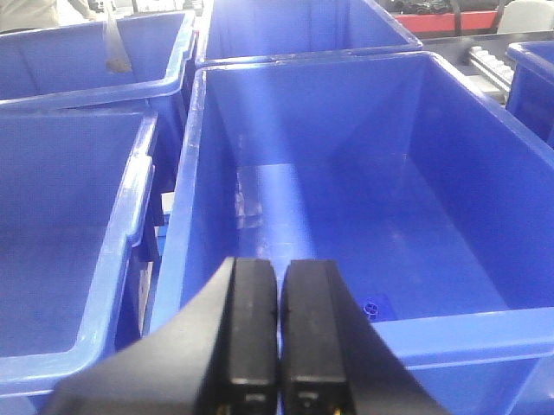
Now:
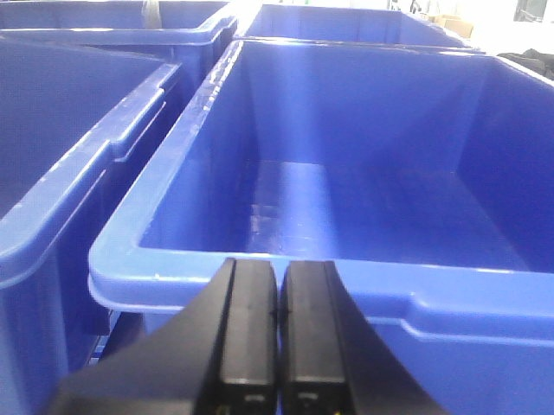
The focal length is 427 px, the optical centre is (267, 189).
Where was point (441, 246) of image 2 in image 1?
[397, 233]
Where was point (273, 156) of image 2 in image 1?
[248, 163]
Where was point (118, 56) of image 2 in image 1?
[100, 116]
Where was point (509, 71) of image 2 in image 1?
[440, 70]
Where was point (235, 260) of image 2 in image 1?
on the gripper
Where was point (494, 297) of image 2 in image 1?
[402, 344]
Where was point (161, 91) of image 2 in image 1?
[150, 159]
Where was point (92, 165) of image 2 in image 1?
[120, 263]
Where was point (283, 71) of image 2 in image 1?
[246, 91]
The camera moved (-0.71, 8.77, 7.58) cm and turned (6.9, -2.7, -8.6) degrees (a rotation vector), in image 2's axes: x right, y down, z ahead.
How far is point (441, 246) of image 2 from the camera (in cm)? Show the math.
Match in image 1: (397, 233)
Lens distortion: small
Corrected for the turn = (397, 233) rotated by (-6.9, 2.7, 8.6) degrees = (410, 308)
Disparity in y = 308 - 246 = 62 px
Pixels from centre = 308 - 189 = 119 px
Depth = (focal length × move down - pixels from centre × move ahead) / disparity = (427 × 8.77 - 119 × 7.58) / 62 = (3744.79 - 902.02) / 62 = 2842.77 / 62 = 45.9 cm
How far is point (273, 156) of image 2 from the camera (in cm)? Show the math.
Match in image 1: (248, 163)
Lens distortion: small
Corrected for the turn = (248, 163) rotated by (-6.9, 2.7, 8.6) degrees = (268, 213)
Disparity in y = 213 - 156 = 57 px
Pixels from centre = 213 - 189 = 24 px
Depth = (focal length × move down - pixels from centre × move ahead) / disparity = (427 × 8.77 - 24 × 7.58) / 57 = (3744.79 - 181.92) / 57 = 3562.87 / 57 = 62.5 cm
